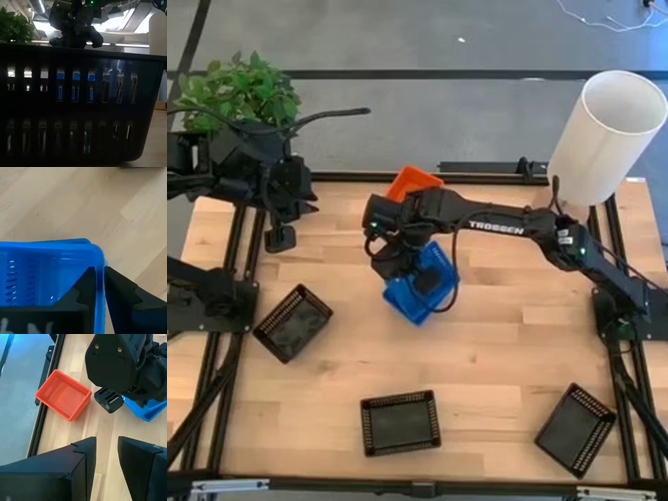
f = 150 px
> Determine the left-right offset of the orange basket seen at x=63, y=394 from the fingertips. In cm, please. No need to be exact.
Left 12cm
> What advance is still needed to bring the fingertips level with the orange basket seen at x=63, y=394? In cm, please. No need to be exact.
Approximately 43cm
